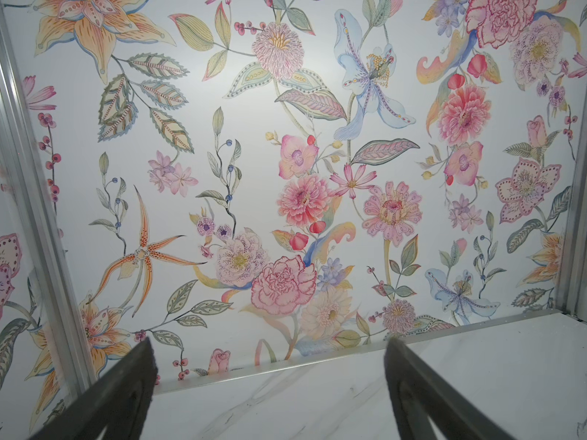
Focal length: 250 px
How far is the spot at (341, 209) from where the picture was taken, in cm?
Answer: The spot at (341, 209) sits about 58.0 cm away.
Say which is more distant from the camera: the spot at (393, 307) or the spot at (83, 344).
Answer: Looks like the spot at (393, 307).
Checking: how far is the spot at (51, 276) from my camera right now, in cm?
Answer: Its depth is about 41.9 cm.
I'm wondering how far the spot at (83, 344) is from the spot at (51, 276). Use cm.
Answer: Best guess: 15.6 cm.
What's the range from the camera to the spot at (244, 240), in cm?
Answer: Close to 53.6 cm.
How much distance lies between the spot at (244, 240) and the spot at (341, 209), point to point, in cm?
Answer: approx 23.0 cm
